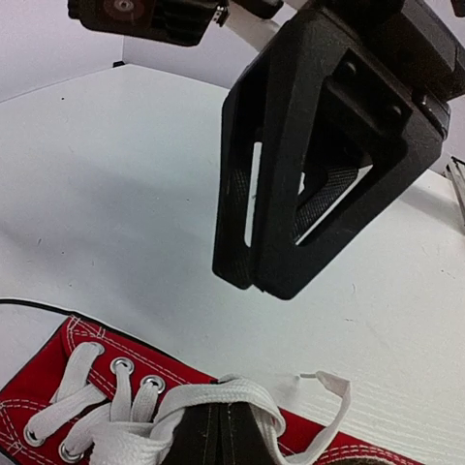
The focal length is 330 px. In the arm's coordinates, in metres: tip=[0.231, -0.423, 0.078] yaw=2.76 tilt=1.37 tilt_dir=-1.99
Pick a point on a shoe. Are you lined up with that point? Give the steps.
Shoe: pixel (59, 387)
Where the gripper would land if lowered vertically: (196, 449)
Gap right in the image ≈ -0.060 m
Gap up in the image ≈ 0.005 m
Image right, in the arm's axes = (cos(yaw), sin(yaw)) = (cos(2.76), sin(2.76)) = (-0.928, 0.372)
Image up, in the arm's axes = (-sin(yaw), cos(yaw)) = (-0.372, -0.928)
Move = gap right · image right + gap up · image up = -0.060 · (-0.928, 0.372) + 0.005 · (-0.372, -0.928) = (0.054, -0.027) m
Target = tip + move = (0.231, -0.423) + (0.054, -0.027) = (0.285, -0.450) m
Distance to move = √(0.054² + (-0.027)²) = 0.060 m
Lined up (within 0.02 m)? 0.060 ≥ 0.02, so no
